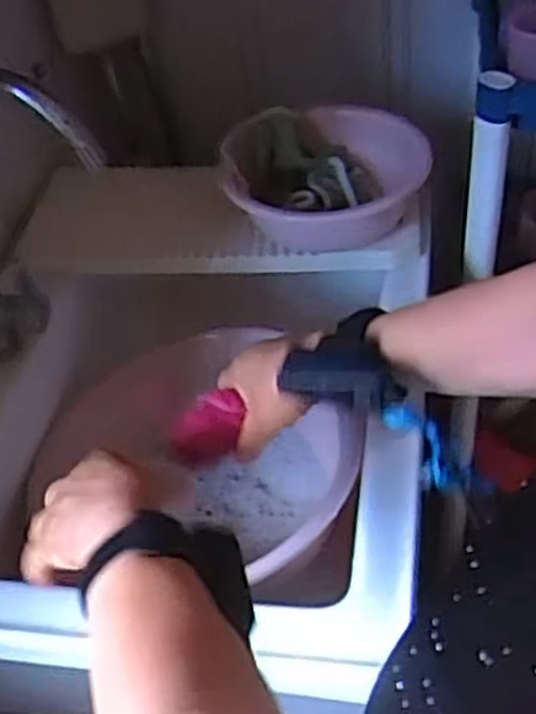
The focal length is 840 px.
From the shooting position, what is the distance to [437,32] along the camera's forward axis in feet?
3.689

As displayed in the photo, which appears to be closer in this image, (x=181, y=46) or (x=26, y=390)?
(x=26, y=390)

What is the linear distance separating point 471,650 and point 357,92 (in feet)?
3.359

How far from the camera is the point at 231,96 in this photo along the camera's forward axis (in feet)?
3.907

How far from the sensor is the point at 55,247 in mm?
952

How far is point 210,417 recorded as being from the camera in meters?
0.655

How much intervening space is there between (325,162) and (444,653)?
743 millimetres

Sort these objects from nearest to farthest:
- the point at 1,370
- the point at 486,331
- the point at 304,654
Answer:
the point at 486,331, the point at 304,654, the point at 1,370

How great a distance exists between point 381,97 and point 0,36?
53.2 centimetres

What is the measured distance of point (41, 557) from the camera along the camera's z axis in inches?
22.00

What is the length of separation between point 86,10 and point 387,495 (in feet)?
2.363

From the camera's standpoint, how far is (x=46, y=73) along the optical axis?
1.037m

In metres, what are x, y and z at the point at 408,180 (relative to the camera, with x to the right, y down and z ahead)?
(0.168, -0.212, 0.993)

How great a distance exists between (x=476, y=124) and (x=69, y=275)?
0.469 m

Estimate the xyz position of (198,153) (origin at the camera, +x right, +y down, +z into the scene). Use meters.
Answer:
(-0.104, -0.306, 1.243)

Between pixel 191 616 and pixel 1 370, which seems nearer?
pixel 191 616

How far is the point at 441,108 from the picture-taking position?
1.197 metres

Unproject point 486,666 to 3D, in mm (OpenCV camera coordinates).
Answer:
(68, 97, 267)

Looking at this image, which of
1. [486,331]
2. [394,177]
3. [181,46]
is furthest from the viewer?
[181,46]

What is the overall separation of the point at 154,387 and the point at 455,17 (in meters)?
0.645

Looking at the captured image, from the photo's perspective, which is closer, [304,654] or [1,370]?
[304,654]

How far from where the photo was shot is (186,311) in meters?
0.926

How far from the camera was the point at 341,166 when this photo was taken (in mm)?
952
